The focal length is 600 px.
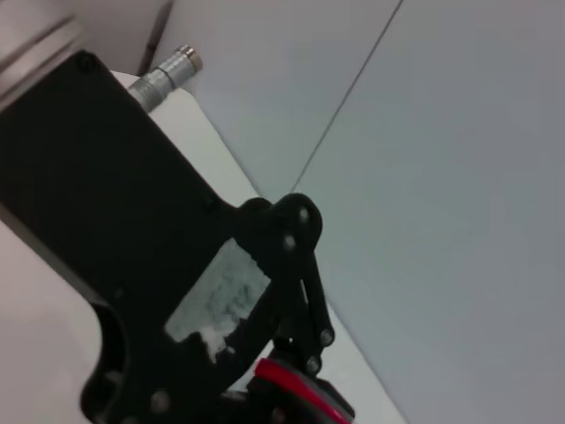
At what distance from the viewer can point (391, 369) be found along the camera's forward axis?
0.543m

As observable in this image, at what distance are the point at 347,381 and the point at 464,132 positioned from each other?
0.243 meters

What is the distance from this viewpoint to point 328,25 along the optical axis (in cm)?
62.9

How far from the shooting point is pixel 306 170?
65.2 centimetres

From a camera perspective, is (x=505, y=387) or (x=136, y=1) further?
(x=136, y=1)

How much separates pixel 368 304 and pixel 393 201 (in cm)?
10.3

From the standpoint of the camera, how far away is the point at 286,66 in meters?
0.687

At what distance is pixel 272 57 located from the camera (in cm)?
71.0

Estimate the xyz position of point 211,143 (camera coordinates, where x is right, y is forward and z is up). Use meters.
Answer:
(-0.092, 0.780, 0.089)

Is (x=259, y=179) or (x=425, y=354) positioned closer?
(x=425, y=354)

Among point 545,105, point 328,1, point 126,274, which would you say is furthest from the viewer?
point 328,1

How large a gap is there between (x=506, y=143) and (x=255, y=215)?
0.315 meters

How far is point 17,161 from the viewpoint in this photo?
0.161m

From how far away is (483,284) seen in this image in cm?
46.7

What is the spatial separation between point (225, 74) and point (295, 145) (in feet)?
0.625

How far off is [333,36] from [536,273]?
323 mm

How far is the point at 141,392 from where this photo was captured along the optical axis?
0.612 ft

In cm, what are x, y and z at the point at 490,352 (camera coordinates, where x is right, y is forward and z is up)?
(16.0, 45.9, -10.8)

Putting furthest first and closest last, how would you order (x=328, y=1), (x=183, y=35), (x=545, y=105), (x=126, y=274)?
(x=183, y=35) > (x=328, y=1) > (x=545, y=105) > (x=126, y=274)

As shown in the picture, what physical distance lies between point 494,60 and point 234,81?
1.281ft

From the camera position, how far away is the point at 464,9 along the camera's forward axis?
49.3 cm

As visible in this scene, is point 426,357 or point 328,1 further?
point 328,1

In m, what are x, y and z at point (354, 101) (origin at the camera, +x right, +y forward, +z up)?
(0.072, 0.594, 0.110)
